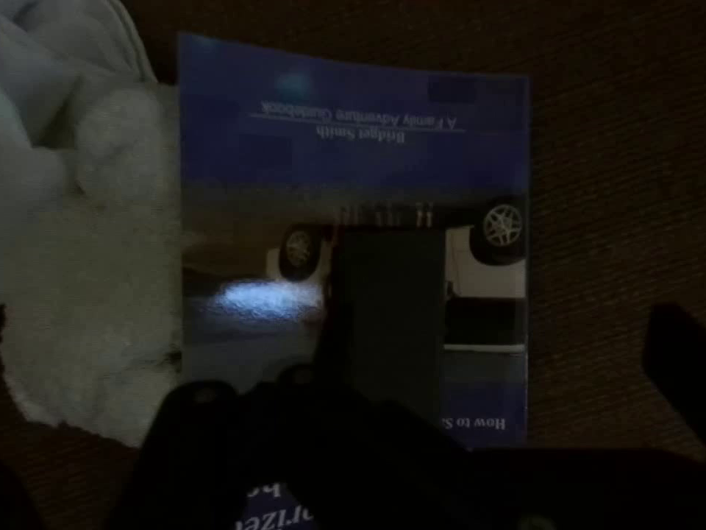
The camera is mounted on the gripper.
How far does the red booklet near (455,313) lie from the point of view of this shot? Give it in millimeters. Not visible.
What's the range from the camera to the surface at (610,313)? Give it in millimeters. Approximately 245 millimeters.
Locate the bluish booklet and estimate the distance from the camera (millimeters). (355,155), 233 millimeters
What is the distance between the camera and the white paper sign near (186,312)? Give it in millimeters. Not in the image.
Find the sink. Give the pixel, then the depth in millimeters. Not in this picture.
